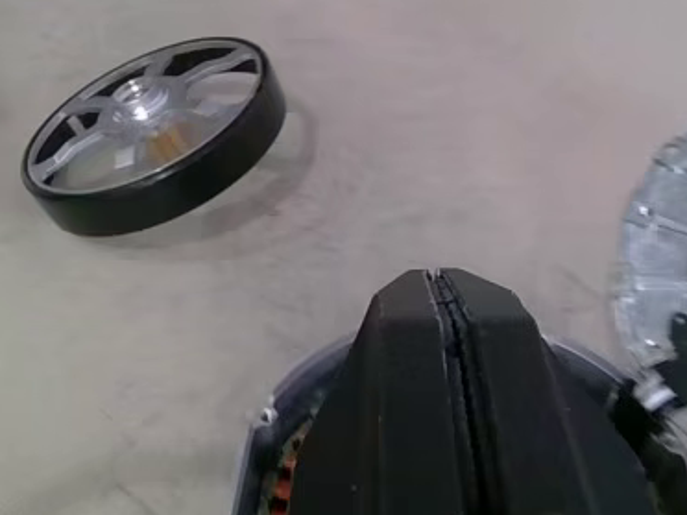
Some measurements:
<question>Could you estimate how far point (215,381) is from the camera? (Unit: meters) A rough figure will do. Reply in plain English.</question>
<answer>The camera is 0.19 m from point (215,381).</answer>
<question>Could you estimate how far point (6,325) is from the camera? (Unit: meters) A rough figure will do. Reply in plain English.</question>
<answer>The camera is 0.21 m from point (6,325).</answer>
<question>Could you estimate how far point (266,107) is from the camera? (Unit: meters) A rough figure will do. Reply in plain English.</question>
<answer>The camera is 0.22 m from point (266,107).</answer>
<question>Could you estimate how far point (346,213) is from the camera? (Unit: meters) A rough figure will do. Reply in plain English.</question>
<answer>The camera is 0.22 m from point (346,213).</answer>
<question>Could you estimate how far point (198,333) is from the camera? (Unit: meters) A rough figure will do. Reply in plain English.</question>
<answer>The camera is 0.20 m from point (198,333).</answer>
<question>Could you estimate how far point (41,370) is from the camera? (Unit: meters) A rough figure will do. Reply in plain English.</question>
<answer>The camera is 0.19 m from point (41,370).</answer>
